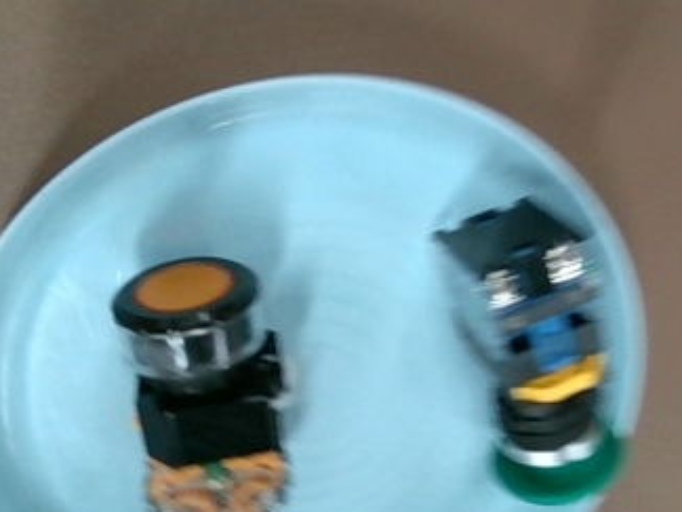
[request] I need to know which is nearer the camera, the spot at pixel [647, 390] or the orange switch near [201, 409]. Use a full sentence.
[reply] Of the spot at pixel [647, 390] and the orange switch near [201, 409], the camera is closer to the orange switch near [201, 409].
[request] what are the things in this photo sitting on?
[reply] they're on a light blue plate, which rests on a plain brown surface.
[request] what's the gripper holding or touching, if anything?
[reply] nothing that can be seen, no gripper in view
[request] Depth of the light blue plate near [325, 144] from the viewer? Use a full sentence.
[reply] The light blue plate near [325, 144] sits 205 mm from the camera.
[request] How much distance separates the camera from the spot at pixel [369, 161]? Use a full sentence.
[reply] The distance from the camera to the spot at pixel [369, 161] is 209 mm.
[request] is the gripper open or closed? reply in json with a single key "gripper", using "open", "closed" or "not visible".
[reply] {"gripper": "not visible"}
